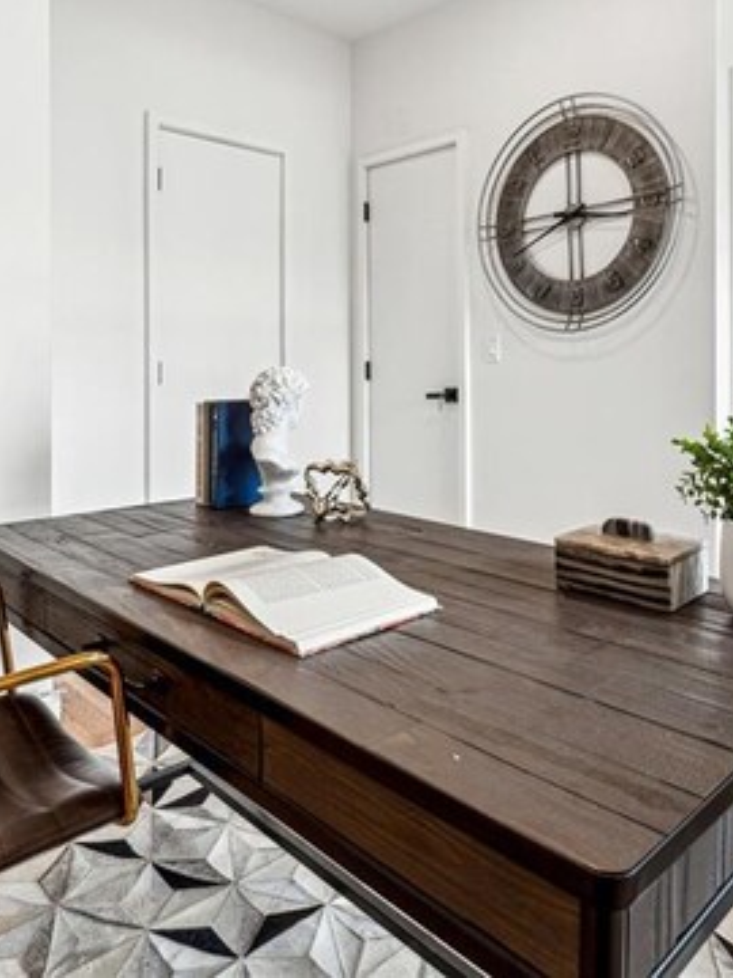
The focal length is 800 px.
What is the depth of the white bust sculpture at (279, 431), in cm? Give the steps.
Edge pixels: (277, 364), (275, 517)
True size ≈ 36.3 cm
Size in the image = √((277 - 275)² + (517 - 364)²) = 153 px
Distance from the camera = focal length · true size / size in the image = 800 · 36.3 / 153 = 189.8 cm
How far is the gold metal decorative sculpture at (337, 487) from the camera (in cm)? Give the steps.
Edge pixels: (302, 492), (368, 492)
True size ≈ 15.2 cm
Size in the image = 368 - 302 = 66 px
Distance from the camera = focal length · true size / size in the image = 800 · 15.2 / 66 = 184.2 cm
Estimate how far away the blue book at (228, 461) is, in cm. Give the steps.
Edge pixels: (228, 399), (228, 510)
True size ≈ 27.8 cm
Size in the image = 510 - 399 = 111 px
Distance from the camera = focal length · true size / size in the image = 800 · 27.8 / 111 = 200.4 cm
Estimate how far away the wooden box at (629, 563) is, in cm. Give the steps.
Edge pixels: (554, 559), (705, 578)
True size ≈ 23.6 cm
Size in the image = √((705 - 554)² + (578 - 559)²) = 152 px
Distance from the camera = focal length · true size / size in the image = 800 · 23.6 / 152 = 124.2 cm
